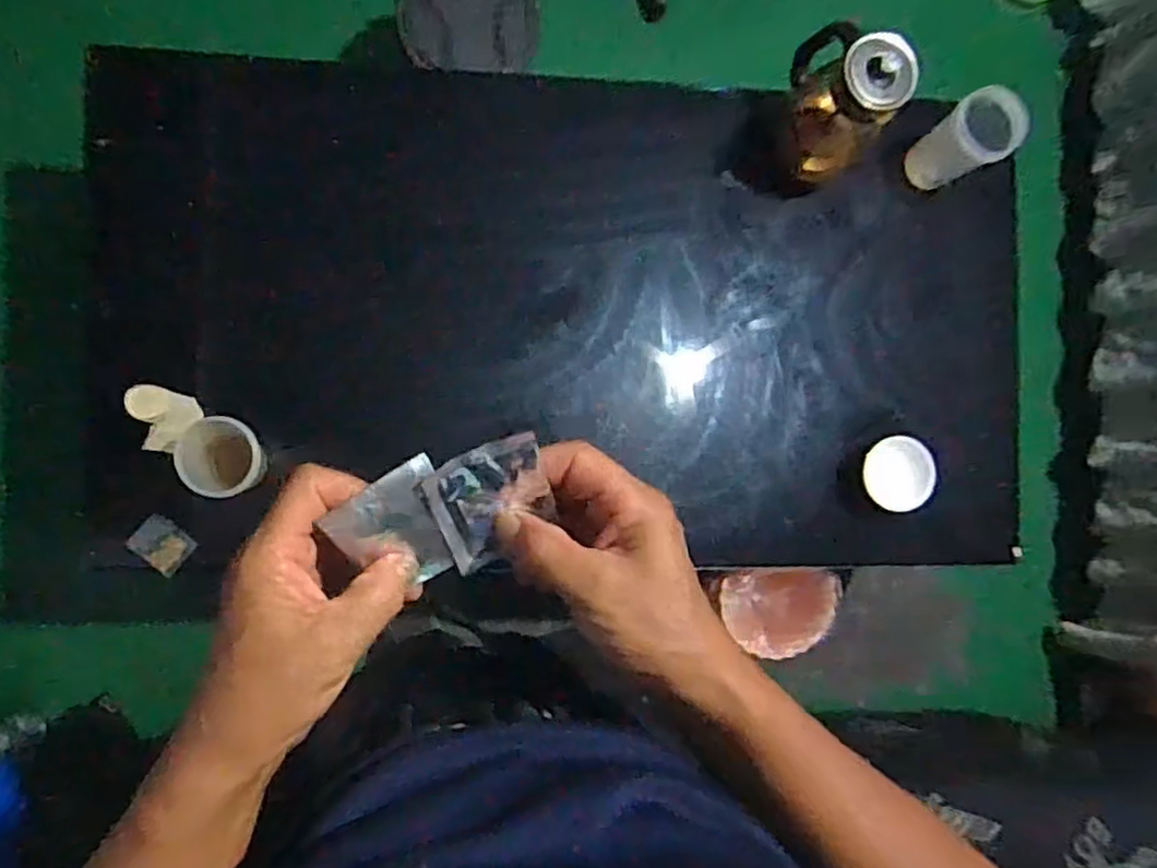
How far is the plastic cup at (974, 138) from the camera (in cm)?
106.0
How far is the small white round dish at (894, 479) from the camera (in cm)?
105.1
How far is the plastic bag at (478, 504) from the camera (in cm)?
36.4
